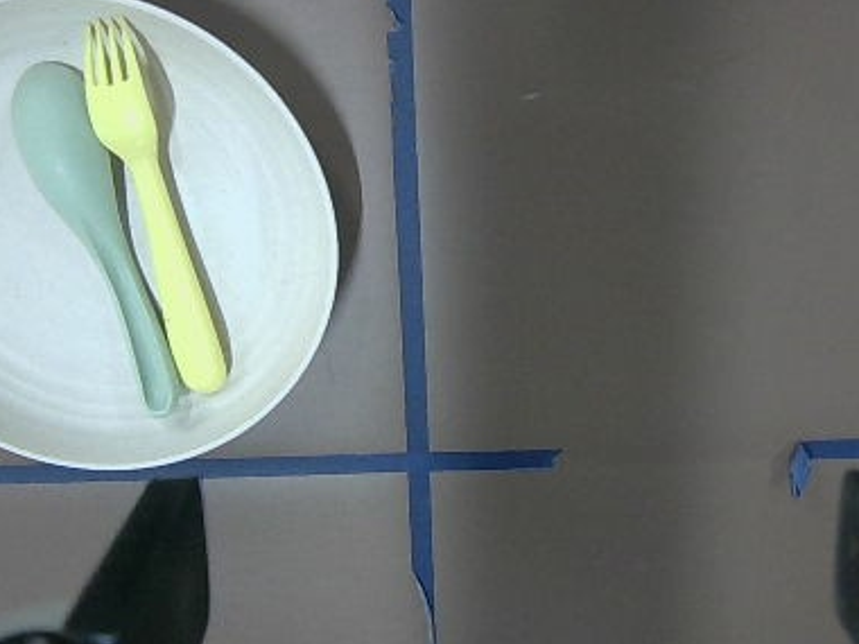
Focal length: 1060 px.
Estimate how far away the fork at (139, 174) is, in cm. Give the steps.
Physical size ≈ 15.6 cm
Edge pixels: (97, 20), (200, 392)
Apparent size = √((200 − 97)² + (392 − 20)²) = 386 px
Distance from the camera = focal length × physical size ÷ apparent size = 1060 × 15.6 ÷ 386 = 42.8 cm
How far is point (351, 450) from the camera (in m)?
0.472
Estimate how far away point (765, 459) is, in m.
0.471
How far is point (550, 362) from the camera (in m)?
0.457
